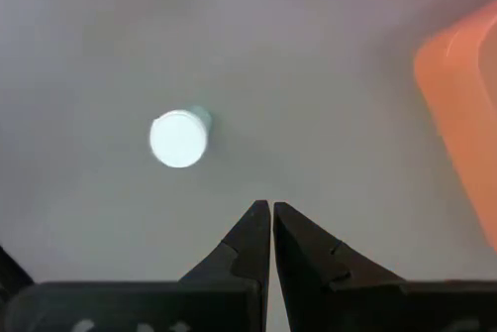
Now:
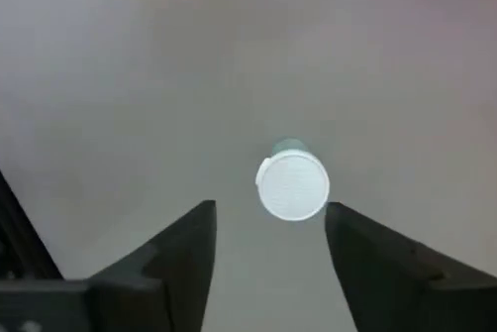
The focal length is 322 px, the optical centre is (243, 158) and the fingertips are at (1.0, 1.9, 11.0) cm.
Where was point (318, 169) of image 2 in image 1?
[197, 125]
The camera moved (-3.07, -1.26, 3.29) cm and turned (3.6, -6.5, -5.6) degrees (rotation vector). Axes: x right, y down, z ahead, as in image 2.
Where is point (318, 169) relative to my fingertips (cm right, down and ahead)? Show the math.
Same point in image 1: (197, 125)
Lens distortion: small
Corrected for the turn = (197, 125) rotated by (-3.6, 6.5, 5.6) degrees = (236, 143)
Shift in x = 236 - 318 = -82 px
Pixels from centre = 236 - 243 = -7 px
Depth = (focal length * move right - pixels from centre * move ahead) / shift = (322 * (-3.07) - (-7) * 3.29) / (-82) = (-988.54 - (-23.03)) / (-82) = -965.51 / (-82) = 11.8 cm
Right of the camera = (x - centre x) * depth / focal length = (318 - 243) * 11.8 / 322 = 2.7 cm
Down from the camera = (y - centre y) * depth / focal length = (169 - 158) * 11.8 / 322 = 0.4 cm
From the fingertips = (right, down, depth) - fingertips = (2.7, 0.4, 11.8) - (1.0, 1.9, 11.0) = (1.7, -1.5, 0.8) cm
Is that point where the fingertips would close? maybe
